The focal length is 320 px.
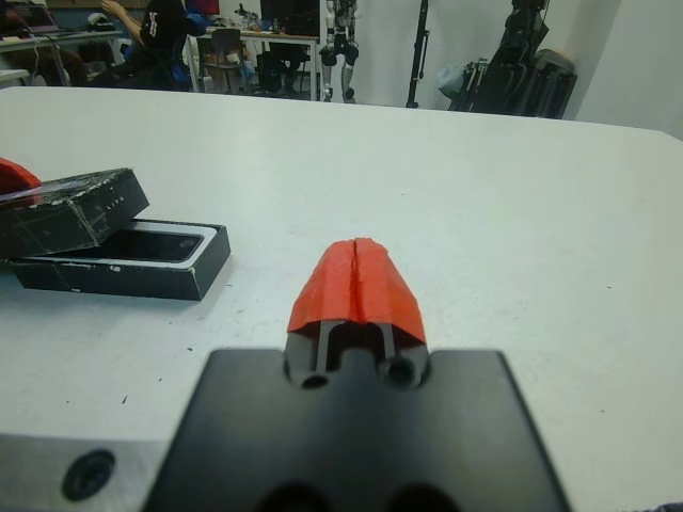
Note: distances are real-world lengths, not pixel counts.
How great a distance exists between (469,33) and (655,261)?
120.02 inches

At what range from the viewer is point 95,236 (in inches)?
6.28

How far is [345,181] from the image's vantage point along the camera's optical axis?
311 mm

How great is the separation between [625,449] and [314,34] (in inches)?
135.72

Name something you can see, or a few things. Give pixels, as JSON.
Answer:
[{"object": "person", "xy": [160, 32]}]

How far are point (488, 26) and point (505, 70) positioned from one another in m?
1.29

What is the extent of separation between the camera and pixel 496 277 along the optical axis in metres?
0.21

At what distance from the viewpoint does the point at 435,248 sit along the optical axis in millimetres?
229

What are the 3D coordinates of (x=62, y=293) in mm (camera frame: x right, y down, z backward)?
(-158, 10, -172)

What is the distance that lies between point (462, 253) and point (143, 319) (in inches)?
7.84

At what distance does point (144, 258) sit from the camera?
0.17 meters

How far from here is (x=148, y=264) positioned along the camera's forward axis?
6.43 inches

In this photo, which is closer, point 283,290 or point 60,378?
point 60,378

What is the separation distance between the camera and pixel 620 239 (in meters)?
0.26

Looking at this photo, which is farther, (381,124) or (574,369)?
(381,124)

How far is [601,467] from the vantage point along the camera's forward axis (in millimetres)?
118

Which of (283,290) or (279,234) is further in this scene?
(279,234)

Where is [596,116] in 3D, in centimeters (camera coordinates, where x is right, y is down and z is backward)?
(161.8, -105.9, -208.3)
